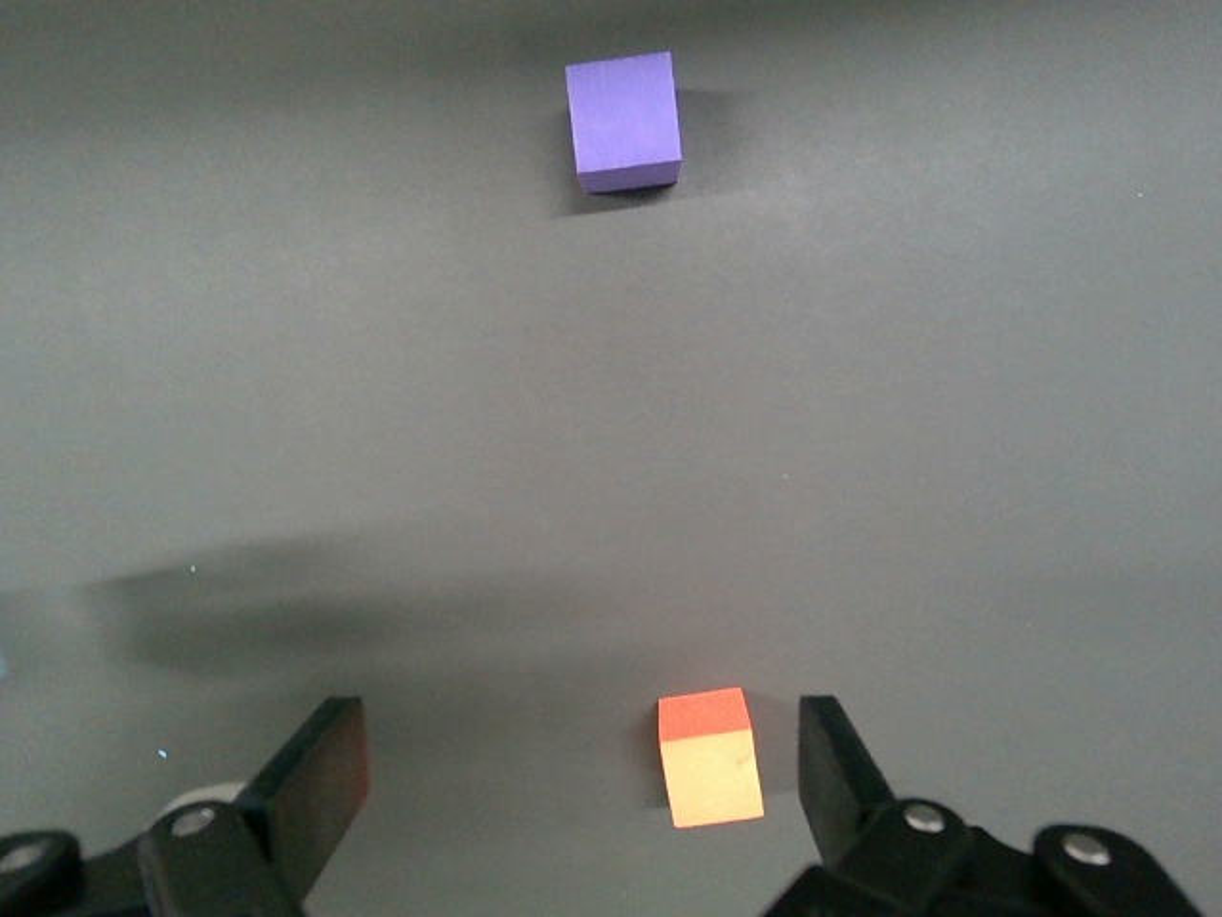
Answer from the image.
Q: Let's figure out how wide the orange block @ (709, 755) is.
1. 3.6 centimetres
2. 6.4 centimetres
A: 2. 6.4 centimetres
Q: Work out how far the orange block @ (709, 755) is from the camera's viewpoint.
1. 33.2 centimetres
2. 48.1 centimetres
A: 2. 48.1 centimetres
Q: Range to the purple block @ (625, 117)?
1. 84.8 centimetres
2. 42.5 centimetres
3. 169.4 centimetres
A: 2. 42.5 centimetres
